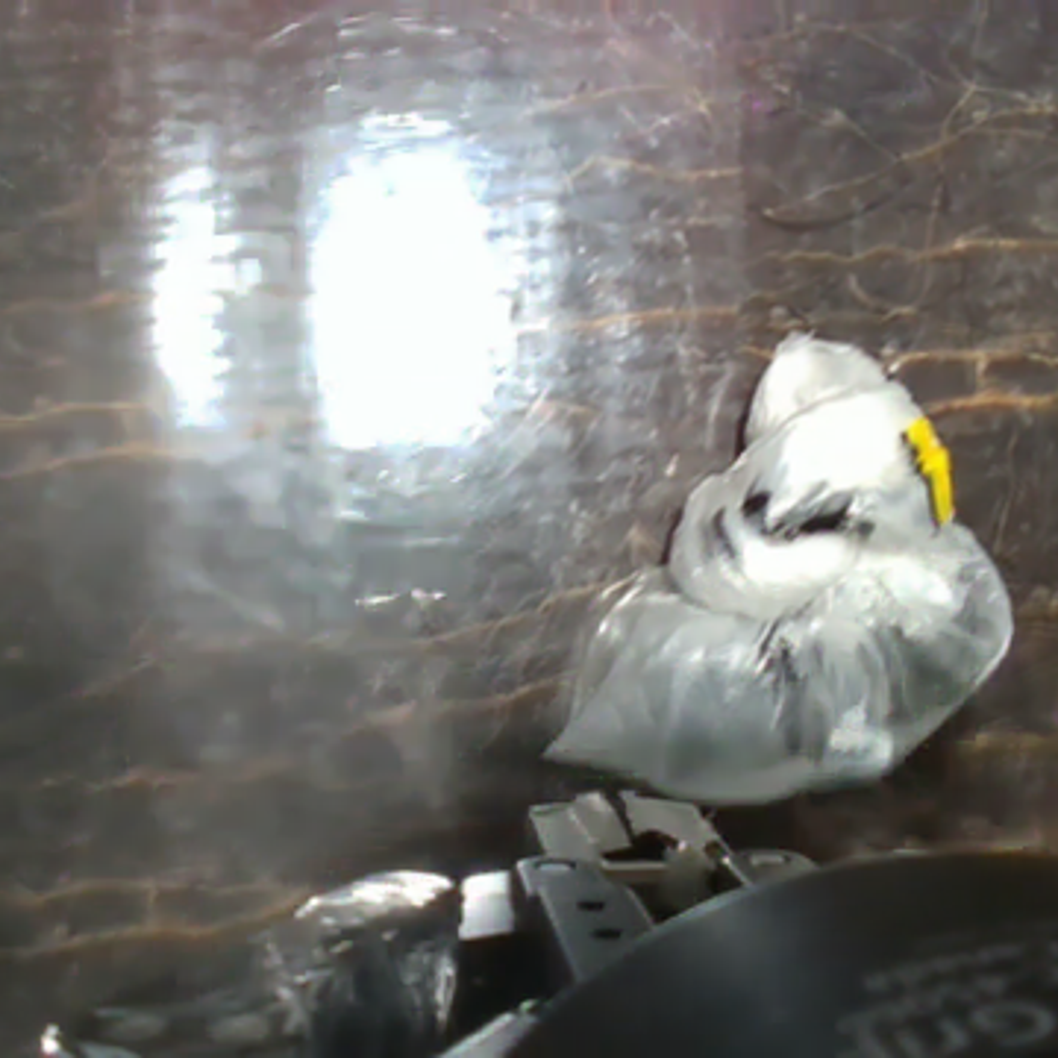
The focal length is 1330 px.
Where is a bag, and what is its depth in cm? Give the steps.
Position in the image: (786, 650)
Endpoints: (674, 533), (942, 719)
Apparent span = √((942 - 674)² + (719 - 533)²) = 326 px
Real span ≈ 9.2 cm
Depth = focal length × real span / apparent span = 1330 × 9.2 / 326 = 37.5 cm
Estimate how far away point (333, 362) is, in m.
0.407
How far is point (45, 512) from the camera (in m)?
0.411
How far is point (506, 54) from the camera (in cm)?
40.4
